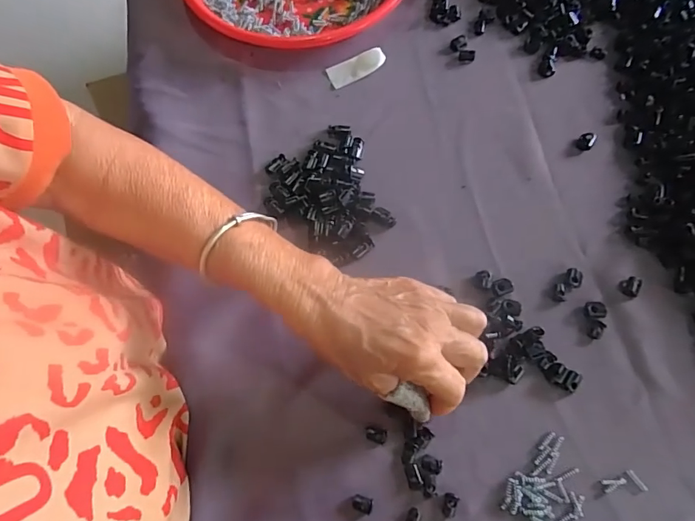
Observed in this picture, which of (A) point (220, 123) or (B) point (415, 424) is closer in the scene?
(B) point (415, 424)

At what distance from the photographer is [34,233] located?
247 millimetres

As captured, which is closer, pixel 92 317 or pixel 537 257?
pixel 92 317

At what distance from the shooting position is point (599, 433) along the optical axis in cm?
31.6

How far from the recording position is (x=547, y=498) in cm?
30.0

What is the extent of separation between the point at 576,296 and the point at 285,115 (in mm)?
298

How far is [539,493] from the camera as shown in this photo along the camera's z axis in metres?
0.301

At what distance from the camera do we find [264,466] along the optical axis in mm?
310

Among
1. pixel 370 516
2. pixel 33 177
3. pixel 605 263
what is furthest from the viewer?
pixel 605 263

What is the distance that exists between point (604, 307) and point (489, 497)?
0.164 meters

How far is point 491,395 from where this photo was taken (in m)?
0.324

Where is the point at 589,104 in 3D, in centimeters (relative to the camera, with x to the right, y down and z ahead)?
(22.3, -14.4, 40.9)

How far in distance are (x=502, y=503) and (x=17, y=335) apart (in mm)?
302

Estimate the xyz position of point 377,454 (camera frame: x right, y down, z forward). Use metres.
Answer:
(0.021, 0.137, 0.313)

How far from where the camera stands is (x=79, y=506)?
21.2 centimetres

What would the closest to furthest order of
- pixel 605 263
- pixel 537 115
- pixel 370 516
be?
pixel 370 516 → pixel 605 263 → pixel 537 115

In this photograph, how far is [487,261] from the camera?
14.25 inches

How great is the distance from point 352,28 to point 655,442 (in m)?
0.424

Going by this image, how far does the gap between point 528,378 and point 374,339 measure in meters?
0.140

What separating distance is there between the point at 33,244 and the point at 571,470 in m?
0.369

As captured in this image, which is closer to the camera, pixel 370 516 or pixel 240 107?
pixel 370 516

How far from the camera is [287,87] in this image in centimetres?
42.9

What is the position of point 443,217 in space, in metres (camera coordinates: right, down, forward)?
(0.082, -0.036, 0.377)
